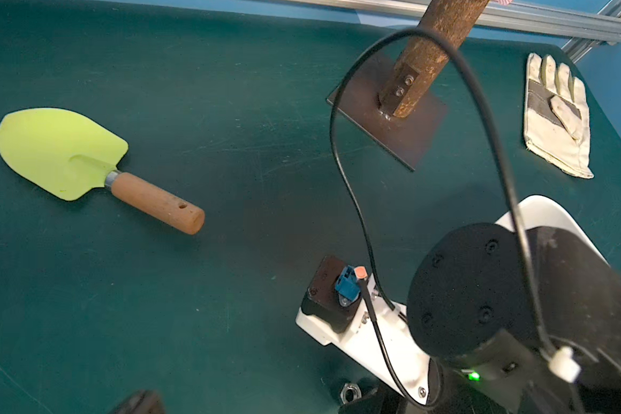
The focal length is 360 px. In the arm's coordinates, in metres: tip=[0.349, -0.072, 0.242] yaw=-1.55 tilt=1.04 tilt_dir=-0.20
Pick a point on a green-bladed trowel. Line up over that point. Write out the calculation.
Green-bladed trowel: pixel (66, 151)
Spot straight below the gripper: (236, 405)
Offset right in the picture: about -0.168 m
Offset up in the picture: about 0.177 m
Picture right, in the arm's axes = (cos(yaw), sin(yaw)) = (cos(-1.55), sin(-1.55)) = (0.021, -1.000)
Picture up, in the arm's axes = (-sin(yaw), cos(yaw)) = (1.000, 0.021)
Move = offset right * picture right + offset up * picture up = -0.168 * (0.021, -1.000) + 0.177 * (1.000, 0.021) = (0.173, 0.172) m
Goal = tip + move = (0.349, -0.072) + (0.173, 0.172) = (0.522, 0.100) m
Distance to move = sqrt(0.173^2 + 0.172^2) = 0.244 m
Lined up before the move (within 0.02 m)? 0.244 >= 0.02, so no
